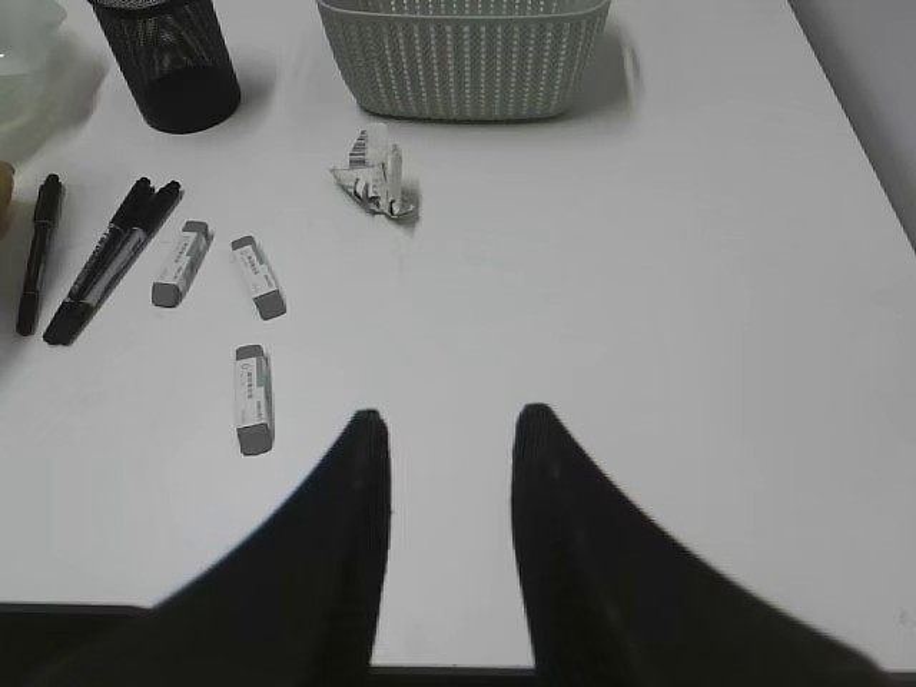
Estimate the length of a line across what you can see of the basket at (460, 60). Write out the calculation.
Actual size: about 17.1 cm
Edges: (335, 60), (588, 60)
Size in pixels = 588 - 335 = 253 px
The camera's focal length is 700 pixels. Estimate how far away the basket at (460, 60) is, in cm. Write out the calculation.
Distance from the camera = focal length * actual size / size in pixels = 700 * 17.1 / 253 = 47.3 cm
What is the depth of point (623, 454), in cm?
34.9
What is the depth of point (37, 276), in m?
0.43
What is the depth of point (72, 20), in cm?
60.0
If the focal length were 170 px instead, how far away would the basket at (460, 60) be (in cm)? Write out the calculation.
Distance from the camera = focal length * actual size / size in pixels = 170 * 17.1 / 253 = 11.5 cm
